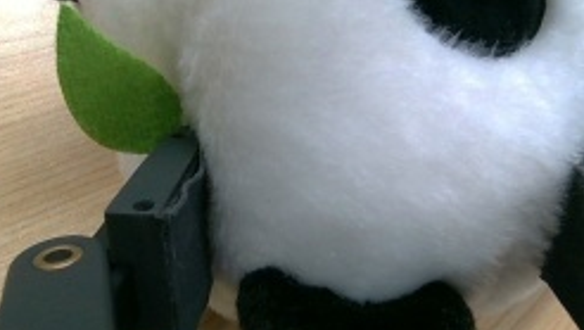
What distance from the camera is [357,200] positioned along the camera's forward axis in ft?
0.284

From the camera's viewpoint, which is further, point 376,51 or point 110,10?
point 110,10

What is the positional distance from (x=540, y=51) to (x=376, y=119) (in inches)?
1.22

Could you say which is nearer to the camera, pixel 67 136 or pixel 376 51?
pixel 376 51

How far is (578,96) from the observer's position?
8.6 cm

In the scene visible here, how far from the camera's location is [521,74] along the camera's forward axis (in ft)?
0.279

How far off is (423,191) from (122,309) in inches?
1.94

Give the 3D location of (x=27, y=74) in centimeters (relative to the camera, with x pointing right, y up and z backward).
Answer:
(-8.0, 2.8, -16.0)

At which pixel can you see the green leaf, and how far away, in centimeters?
(112, 86), 10.8 centimeters

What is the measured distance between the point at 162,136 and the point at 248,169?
0.025 metres

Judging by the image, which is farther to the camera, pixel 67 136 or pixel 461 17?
pixel 67 136

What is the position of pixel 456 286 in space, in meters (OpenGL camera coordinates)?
(0.030, -0.022, -0.092)

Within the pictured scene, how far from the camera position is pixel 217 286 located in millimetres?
89

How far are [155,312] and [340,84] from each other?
4.4 centimetres

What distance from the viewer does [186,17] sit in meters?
0.094

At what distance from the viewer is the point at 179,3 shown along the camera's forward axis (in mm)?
94

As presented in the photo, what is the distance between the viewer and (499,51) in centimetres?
8.5

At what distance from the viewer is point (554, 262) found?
0.084 m
